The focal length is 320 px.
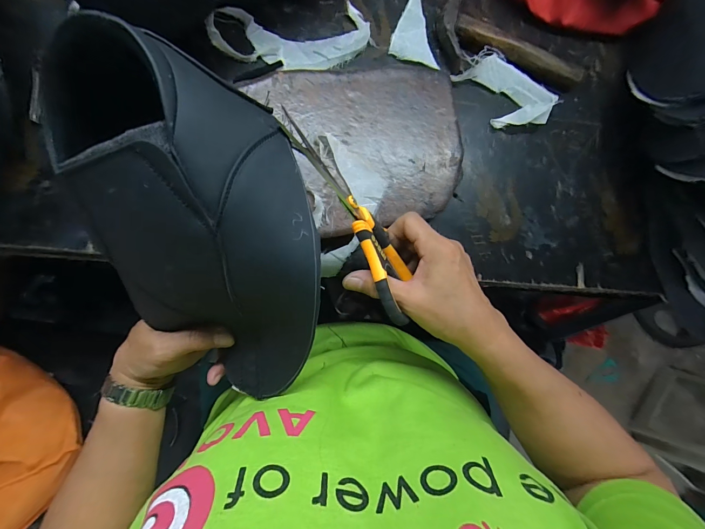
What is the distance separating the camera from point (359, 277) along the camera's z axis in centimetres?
26.8

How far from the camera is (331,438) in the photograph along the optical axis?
214 millimetres

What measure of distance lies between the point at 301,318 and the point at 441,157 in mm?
245

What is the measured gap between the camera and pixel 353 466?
20.3 cm

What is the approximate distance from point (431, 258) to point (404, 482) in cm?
15.7

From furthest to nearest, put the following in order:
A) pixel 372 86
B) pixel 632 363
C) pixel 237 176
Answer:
pixel 632 363 → pixel 372 86 → pixel 237 176

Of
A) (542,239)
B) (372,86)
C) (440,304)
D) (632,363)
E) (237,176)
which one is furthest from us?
(632,363)

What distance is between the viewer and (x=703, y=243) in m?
0.35

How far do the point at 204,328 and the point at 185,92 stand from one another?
0.563 ft

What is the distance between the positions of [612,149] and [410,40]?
284 mm

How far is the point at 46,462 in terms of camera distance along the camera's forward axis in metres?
0.41

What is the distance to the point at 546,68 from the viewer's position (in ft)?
1.24

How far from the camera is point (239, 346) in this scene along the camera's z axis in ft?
0.87

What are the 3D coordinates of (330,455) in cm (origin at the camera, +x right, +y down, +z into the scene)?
(-1.4, 12.0, 20.3)

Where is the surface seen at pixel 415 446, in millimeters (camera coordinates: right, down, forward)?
(41, 117, 209)

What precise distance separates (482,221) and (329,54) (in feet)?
0.84

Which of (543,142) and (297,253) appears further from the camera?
(543,142)

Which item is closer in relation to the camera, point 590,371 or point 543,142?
point 543,142

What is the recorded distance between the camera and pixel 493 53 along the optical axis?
0.38m

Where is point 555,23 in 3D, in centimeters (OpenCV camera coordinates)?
(25.4, -30.2, 40.5)

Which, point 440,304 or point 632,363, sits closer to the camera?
point 440,304

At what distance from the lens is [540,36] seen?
1.344 ft

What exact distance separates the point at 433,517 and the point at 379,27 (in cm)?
46.1
